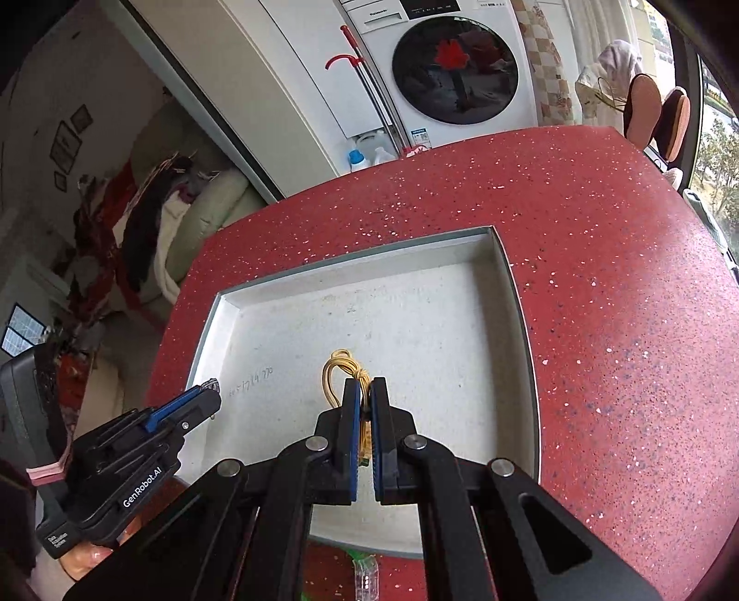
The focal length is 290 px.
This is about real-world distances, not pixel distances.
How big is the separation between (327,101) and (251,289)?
3.660 ft

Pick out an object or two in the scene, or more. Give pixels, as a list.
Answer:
- yellow cord bracelet [337, 370]

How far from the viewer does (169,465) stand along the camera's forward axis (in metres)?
0.116

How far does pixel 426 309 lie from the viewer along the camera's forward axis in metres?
0.214

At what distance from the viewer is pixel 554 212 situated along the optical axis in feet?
0.683

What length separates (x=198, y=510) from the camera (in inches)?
1.86

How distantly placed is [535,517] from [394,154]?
1324 millimetres

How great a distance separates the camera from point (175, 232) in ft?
2.910

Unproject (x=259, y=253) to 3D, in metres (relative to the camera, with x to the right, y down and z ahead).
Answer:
(-0.141, -0.086, 0.371)

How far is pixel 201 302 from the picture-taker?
0.385 metres

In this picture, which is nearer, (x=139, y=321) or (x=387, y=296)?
(x=387, y=296)

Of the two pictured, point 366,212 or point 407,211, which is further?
point 366,212

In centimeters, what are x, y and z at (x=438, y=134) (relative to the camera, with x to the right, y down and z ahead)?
(32.8, -77.2, 100.6)

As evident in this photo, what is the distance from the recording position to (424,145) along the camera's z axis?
42.04 inches

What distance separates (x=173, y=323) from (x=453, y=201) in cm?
45.1

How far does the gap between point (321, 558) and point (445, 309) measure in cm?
21.0

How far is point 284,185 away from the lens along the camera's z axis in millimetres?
1036

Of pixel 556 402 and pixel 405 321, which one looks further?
pixel 405 321
